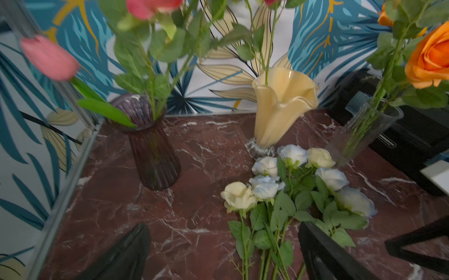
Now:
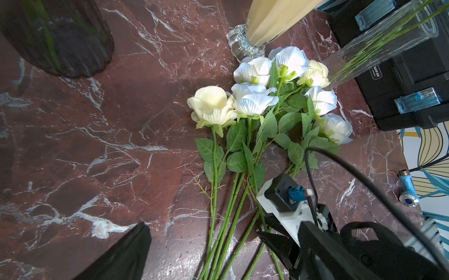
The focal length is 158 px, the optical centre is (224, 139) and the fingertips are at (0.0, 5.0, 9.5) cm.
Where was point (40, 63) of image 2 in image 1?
[147, 185]
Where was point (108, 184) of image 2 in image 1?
[171, 259]
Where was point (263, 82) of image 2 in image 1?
[273, 172]
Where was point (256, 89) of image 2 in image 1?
[264, 180]
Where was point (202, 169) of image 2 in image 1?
[234, 248]
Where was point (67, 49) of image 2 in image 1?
[160, 175]
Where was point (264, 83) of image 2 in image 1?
[275, 173]
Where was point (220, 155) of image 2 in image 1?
[247, 234]
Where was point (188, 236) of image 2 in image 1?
out of view
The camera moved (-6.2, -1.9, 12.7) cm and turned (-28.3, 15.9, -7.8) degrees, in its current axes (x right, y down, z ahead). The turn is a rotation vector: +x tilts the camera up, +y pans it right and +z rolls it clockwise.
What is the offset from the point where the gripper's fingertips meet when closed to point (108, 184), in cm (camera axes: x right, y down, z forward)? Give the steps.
In image 1: (171, 259)
Lens distortion: small, but non-square pixels can throw off triangulation
Depth ≈ 21.3 cm
Right of the camera ≈ -15.7 cm
Down from the camera ≈ 5.7 cm
Offset = (right, down, depth) - fingertips = (-15.7, 5.7, 21.3) - (0.0, 5.0, 9.5) = (-15.7, 0.7, 11.8) cm
Between the fingers? no
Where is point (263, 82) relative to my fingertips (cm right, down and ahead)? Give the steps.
In image 1: (273, 172)
Lens distortion: small
With the camera's turn undone = (273, 172) rotated by (28.3, -15.9, 7.8) degrees = (228, 95)
Disparity in x = 228 - 263 = -35 px
Pixels from centre = 228 - 224 = 4 px
Depth = (focal length × move right - pixels from centre × move ahead) / disparity = (158 × (-6.2) - 4 × 12.7) / (-35) = (-979.6 - 50.8) / (-35) = -1030.4 / (-35) = 29.4 cm
Right of the camera ≈ 7.4 cm
Down from the camera ≈ -10.0 cm
Offset = (right, down, depth) - fingertips = (7.4, -10.0, 29.4) - (0.0, 5.0, 9.5) = (7.4, -15.0, 19.9) cm
Between the fingers? no
